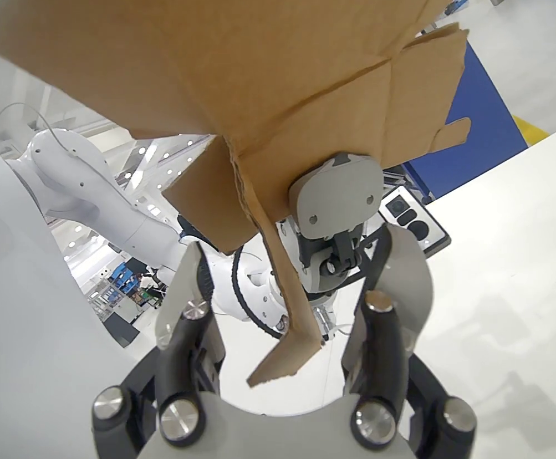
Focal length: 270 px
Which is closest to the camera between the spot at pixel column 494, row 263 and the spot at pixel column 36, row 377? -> Pretty sure it's the spot at pixel column 36, row 377.
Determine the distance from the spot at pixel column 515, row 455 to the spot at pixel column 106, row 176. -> The distance is about 61.3 centimetres.
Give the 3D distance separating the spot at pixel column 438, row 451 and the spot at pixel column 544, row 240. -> My estimate is 41.4 centimetres.
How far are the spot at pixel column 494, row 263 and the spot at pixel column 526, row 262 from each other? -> Straight line: 3.6 centimetres.
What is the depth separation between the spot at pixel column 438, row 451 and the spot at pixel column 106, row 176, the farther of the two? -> About 38.2 centimetres.
